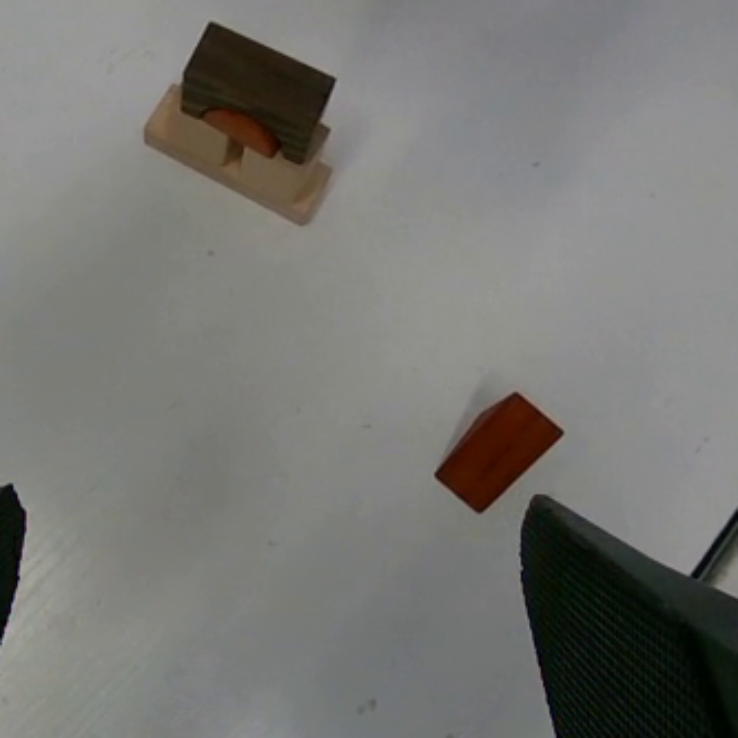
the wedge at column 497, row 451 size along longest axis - 5.8 centimetres
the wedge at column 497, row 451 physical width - 3.3 centimetres
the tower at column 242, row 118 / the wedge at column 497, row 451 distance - 18.7 centimetres
